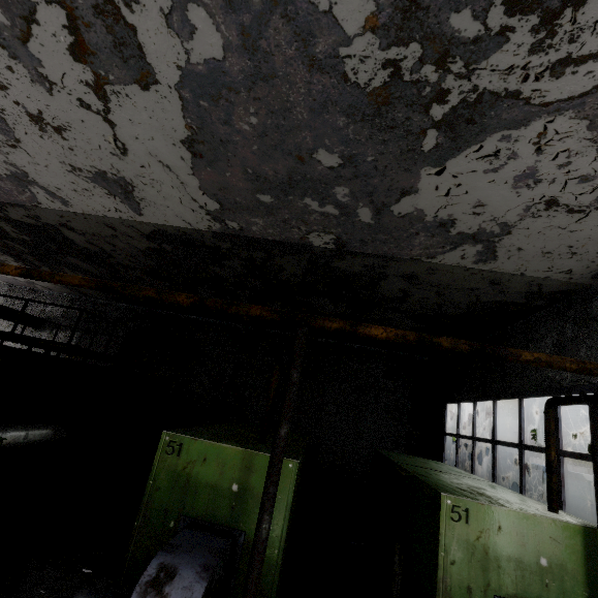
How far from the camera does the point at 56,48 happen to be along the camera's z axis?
3.68m

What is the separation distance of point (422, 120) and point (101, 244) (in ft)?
29.1

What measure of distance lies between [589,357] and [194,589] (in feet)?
23.8

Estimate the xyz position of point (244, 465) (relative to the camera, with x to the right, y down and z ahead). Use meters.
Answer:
(-0.76, 2.32, 4.62)

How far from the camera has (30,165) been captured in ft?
20.0

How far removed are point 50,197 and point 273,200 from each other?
5.20m

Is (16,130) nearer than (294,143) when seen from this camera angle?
No

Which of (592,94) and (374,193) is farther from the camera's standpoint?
(374,193)

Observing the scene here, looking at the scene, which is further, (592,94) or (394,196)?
(394,196)

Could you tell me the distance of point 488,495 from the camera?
4.99m

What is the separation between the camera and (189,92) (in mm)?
3900

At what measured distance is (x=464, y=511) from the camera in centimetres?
427

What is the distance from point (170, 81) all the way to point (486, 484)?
829 centimetres

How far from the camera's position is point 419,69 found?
3154mm

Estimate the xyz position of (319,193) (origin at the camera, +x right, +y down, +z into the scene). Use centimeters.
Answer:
(33, -167, 523)

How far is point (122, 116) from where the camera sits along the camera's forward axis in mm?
4465

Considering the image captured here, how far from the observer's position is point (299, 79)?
348 cm

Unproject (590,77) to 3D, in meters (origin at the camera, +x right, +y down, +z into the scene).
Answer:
(2.59, -1.96, 2.94)

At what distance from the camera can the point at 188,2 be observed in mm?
2988

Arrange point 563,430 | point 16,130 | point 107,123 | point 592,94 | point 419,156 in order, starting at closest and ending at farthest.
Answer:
point 592,94, point 419,156, point 107,123, point 16,130, point 563,430

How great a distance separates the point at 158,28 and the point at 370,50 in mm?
2085

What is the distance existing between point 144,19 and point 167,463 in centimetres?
527

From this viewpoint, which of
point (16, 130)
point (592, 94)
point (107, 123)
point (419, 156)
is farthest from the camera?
point (16, 130)
